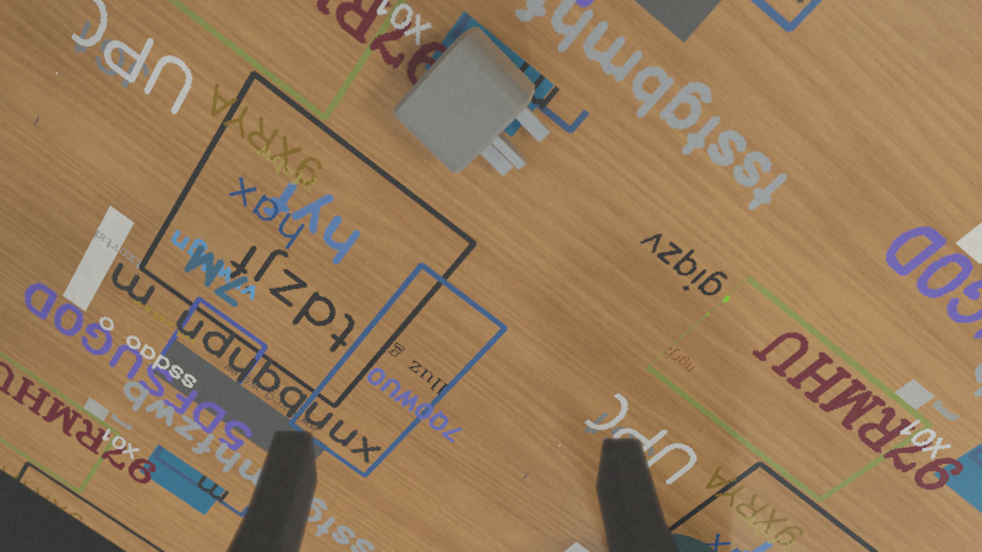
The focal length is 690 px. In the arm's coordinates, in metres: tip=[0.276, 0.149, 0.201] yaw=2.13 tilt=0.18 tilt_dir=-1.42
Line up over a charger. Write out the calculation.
Charger: at (470, 105)
Going straight down, the gripper lands at: (544, 135)
Offset right in the picture ≈ -0.026 m
Offset up in the picture ≈ 0.020 m
Picture right, in the arm's axes = (cos(yaw), sin(yaw)) = (cos(2.13), sin(2.13)) = (-0.531, 0.848)
Picture up, in the arm's axes = (-sin(yaw), cos(yaw)) = (-0.848, -0.531)
Move = offset right × picture right + offset up × picture up = -0.026 × (-0.531, 0.848) + 0.020 × (-0.848, -0.531) = (-0.003, -0.033) m
Goal = tip + move = (0.276, 0.149) + (-0.003, -0.033) = (0.273, 0.116) m
Distance to move = √((-0.003)² + (-0.033)²) = 0.033 m
Lined up to begin with (within 0.02 m)? 0.033 ≥ 0.02, so no
